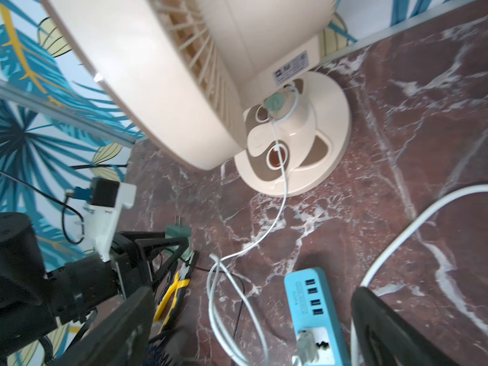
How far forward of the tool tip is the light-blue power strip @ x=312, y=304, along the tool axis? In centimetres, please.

10.5 centimetres

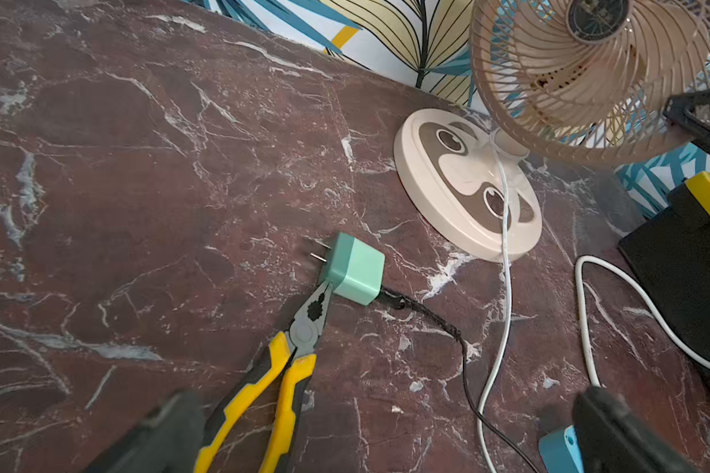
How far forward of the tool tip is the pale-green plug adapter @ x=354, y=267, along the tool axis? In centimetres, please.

18.5 centimetres

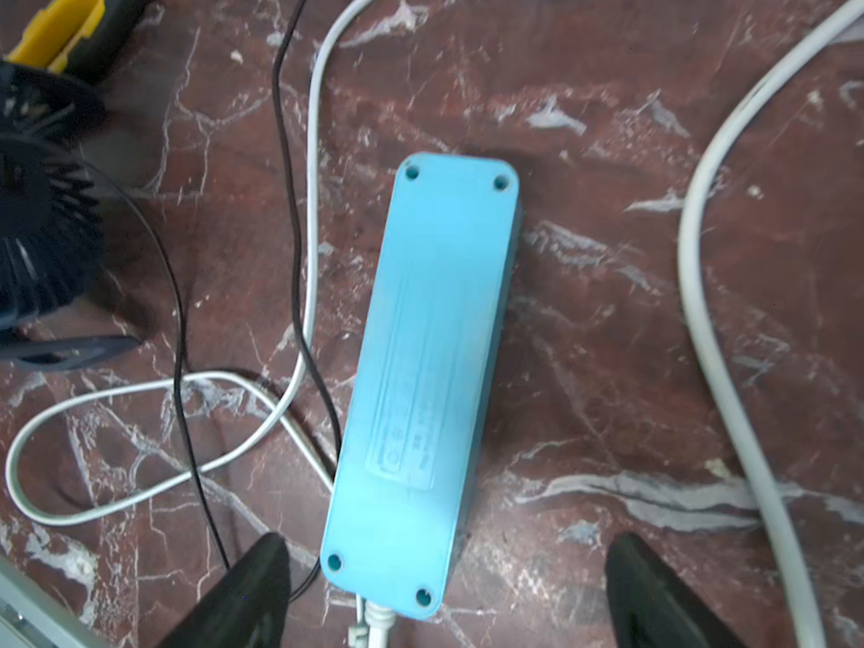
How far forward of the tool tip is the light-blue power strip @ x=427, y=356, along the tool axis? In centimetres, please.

7.8 centimetres

